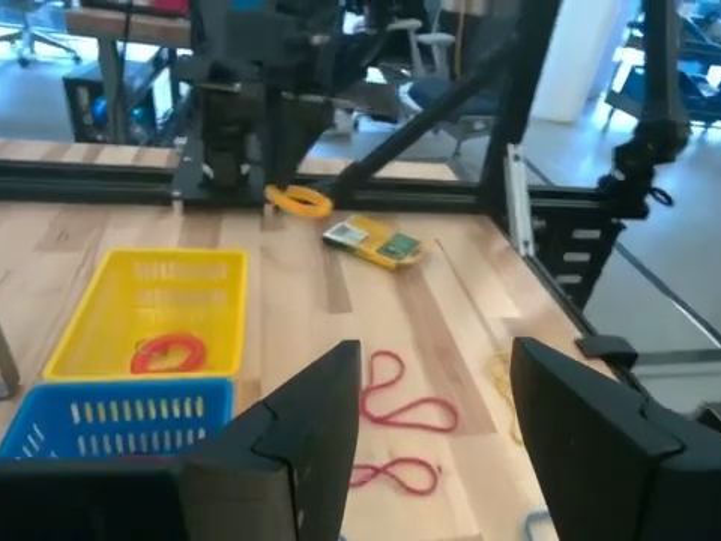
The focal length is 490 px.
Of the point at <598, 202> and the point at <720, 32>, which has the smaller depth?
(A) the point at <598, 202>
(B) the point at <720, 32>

A

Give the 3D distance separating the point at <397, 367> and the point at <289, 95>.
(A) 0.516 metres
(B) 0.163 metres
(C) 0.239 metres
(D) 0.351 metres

C

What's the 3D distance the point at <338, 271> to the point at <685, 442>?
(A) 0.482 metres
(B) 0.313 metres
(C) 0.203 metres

A

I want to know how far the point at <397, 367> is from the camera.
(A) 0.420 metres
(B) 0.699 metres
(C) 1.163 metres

A

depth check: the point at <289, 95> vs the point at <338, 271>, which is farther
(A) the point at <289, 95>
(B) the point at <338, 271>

B

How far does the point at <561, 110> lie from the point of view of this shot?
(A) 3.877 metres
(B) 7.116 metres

A

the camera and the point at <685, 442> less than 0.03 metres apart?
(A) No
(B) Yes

A

